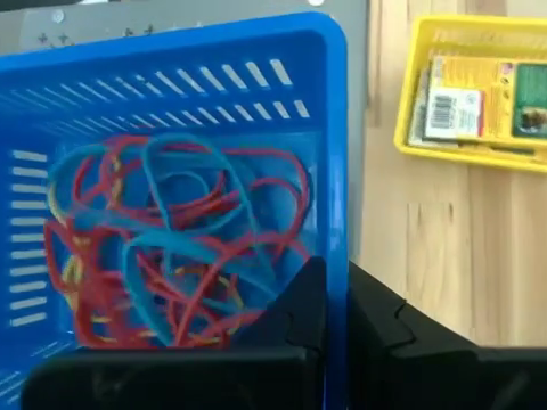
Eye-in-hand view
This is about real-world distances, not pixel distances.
From point (482, 290) to point (544, 314) it is 2 inches.
Of point (37, 131) and point (482, 290), the shallower in depth is point (37, 131).
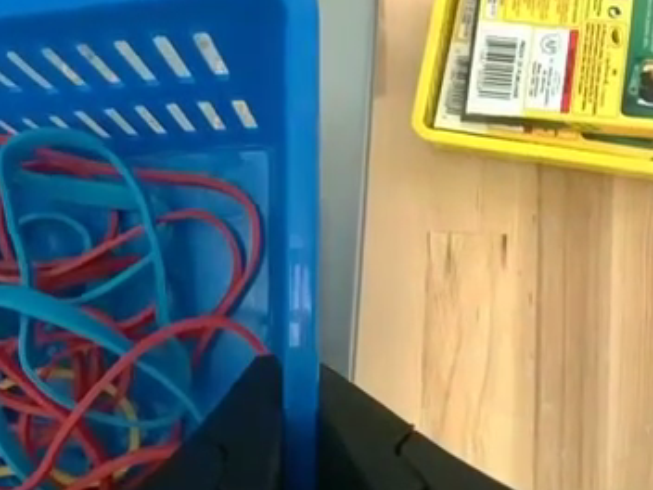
From point (585, 468) to point (425, 338) it is 4 inches.
Of point (182, 64) and point (301, 448), the shallower in depth is point (301, 448).
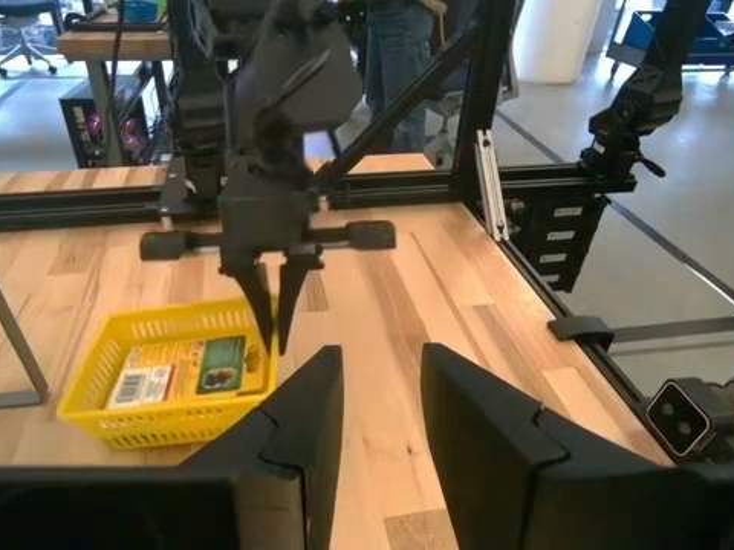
From point (441, 469) to point (315, 283) it is 18 inches.
Of point (675, 202) and point (545, 48), the shallower in depth is point (675, 202).
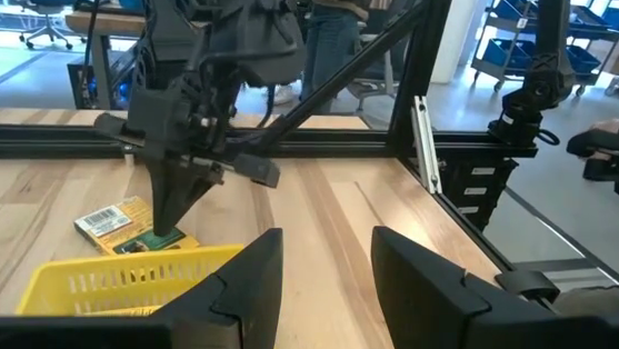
From point (241, 58) to point (552, 190) it is 109 inches.
Of point (412, 71) and point (356, 305), the shallower in depth is point (356, 305).
